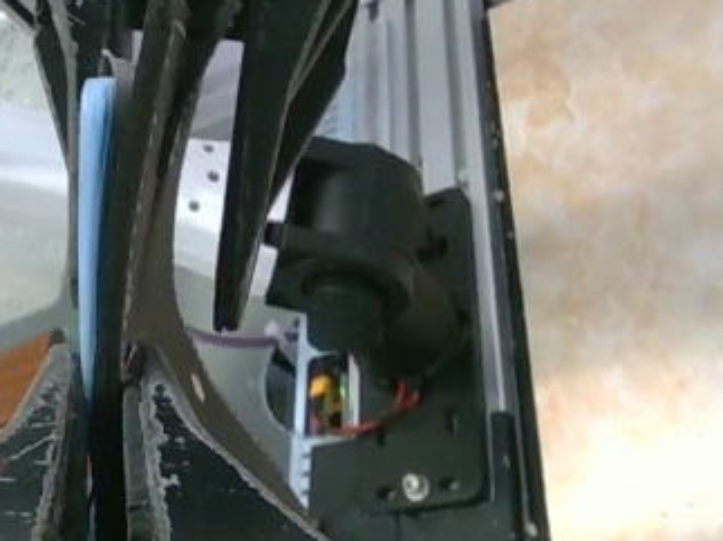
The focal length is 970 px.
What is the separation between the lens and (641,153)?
0.575m

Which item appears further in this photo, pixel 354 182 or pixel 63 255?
pixel 63 255

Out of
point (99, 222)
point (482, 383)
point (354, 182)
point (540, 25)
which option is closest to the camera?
point (99, 222)

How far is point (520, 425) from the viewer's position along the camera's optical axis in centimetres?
53.0

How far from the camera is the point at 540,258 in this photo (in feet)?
1.878

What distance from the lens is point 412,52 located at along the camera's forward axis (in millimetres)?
714

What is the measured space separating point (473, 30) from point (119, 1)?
21.98 inches

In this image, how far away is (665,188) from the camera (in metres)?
0.557

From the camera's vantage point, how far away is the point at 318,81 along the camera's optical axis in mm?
209

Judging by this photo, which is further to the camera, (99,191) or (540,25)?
(540,25)

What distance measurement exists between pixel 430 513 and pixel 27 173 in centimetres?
26.7

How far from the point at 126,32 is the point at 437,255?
0.448 metres

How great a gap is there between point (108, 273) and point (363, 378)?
1.493 feet

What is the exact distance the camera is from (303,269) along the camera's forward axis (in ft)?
1.513

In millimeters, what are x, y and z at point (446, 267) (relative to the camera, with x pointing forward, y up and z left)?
(595, 2, -46)

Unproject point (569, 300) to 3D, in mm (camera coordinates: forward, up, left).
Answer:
(551, -15, -106)

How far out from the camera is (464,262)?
590 millimetres

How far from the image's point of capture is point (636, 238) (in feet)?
1.805

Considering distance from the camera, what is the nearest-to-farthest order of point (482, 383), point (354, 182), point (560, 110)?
point (354, 182)
point (482, 383)
point (560, 110)

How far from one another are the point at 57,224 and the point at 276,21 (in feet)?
1.047

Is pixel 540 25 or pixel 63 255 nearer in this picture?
pixel 540 25

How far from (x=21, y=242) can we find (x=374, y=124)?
282mm

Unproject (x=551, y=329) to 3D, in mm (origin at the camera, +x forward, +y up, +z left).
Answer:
(546, -31, -96)
